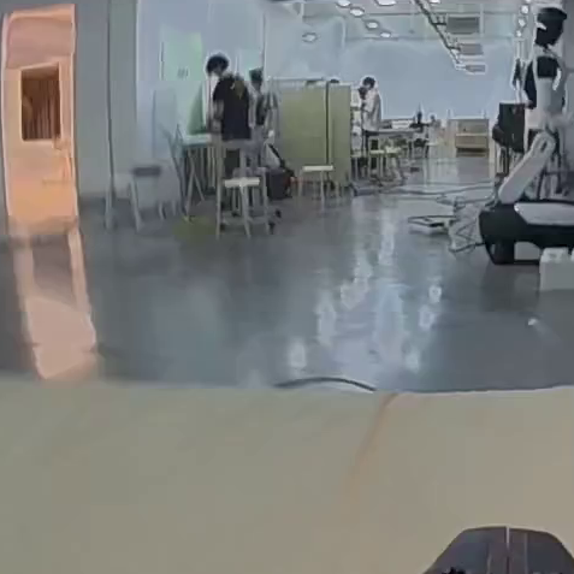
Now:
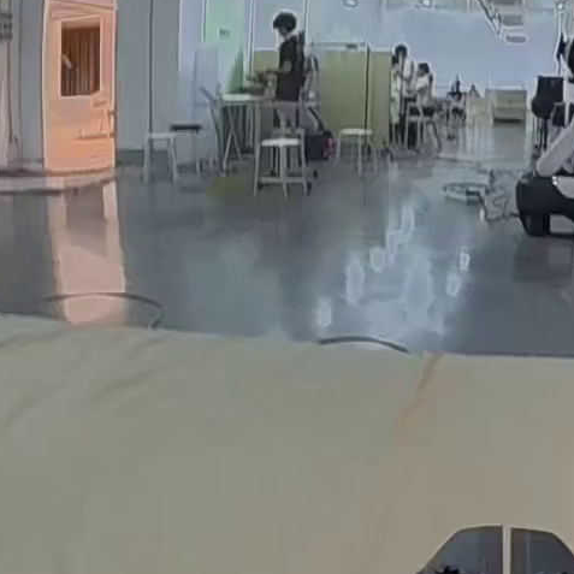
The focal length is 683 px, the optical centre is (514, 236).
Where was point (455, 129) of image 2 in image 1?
[418, 161]
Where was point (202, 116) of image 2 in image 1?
[163, 158]
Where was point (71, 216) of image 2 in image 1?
[37, 265]
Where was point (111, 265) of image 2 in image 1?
[79, 314]
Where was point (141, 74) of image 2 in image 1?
[101, 117]
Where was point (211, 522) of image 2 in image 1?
out of view
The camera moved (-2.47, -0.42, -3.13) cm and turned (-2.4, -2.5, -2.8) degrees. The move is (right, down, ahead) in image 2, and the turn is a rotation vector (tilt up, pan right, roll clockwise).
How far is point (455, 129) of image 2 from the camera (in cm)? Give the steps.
Same point in image 1: (418, 161)
Lens distortion: small
Corrected for the turn = (418, 161) rotated by (2.4, 2.5, 2.8) degrees = (452, 128)
Parallax in x = 452 - 455 = -3 px, too small to triangulate
Depth ≈ 657.1 cm
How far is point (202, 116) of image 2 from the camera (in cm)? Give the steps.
Same point in image 1: (163, 158)
Lens distortion: too large to triangulate
Depth ≈ 638.5 cm
